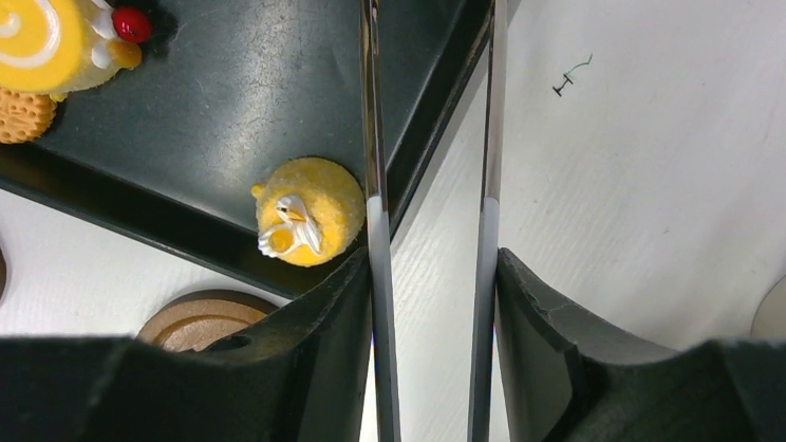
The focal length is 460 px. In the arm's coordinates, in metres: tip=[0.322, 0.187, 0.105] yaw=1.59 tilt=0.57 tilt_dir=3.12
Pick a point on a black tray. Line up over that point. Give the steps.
Black tray: pixel (237, 102)
Going straight down, the gripper lands at: (430, 178)
Error right in the picture ≈ -0.096 m
Error up in the picture ≈ 0.040 m
Picture right, in the arm's axes = (cos(yaw), sin(yaw)) = (cos(1.59), sin(1.59)) = (-0.019, 1.000)
Picture up, in the arm's axes = (-sin(yaw), cos(yaw)) = (-1.000, -0.019)
Move = error right × picture right + error up × picture up = -0.096 × (-0.019, 1.000) + 0.040 × (-1.000, -0.019) = (-0.038, -0.097) m
New position = tip + move = (0.322, 0.187) + (-0.038, -0.097) = (0.284, 0.090) m
Length of the move = √((-0.038)² + (-0.097)²) = 0.104 m
Lined up before the move (within 0.02 m)? 0.104 ≥ 0.02, so no
